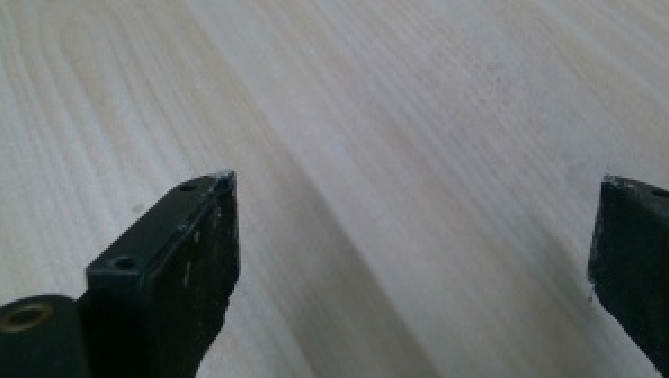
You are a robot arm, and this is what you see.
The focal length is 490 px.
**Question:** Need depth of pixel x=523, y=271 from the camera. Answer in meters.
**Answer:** 0.113 m.

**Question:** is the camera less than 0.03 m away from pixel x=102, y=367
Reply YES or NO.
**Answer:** NO.

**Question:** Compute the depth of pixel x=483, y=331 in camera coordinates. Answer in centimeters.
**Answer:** 11.1 cm.

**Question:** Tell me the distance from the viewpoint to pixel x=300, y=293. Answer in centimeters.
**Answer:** 12.2 cm.

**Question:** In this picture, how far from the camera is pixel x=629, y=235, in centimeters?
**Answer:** 8.0 cm.

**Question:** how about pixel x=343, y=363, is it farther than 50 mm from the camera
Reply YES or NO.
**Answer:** YES.

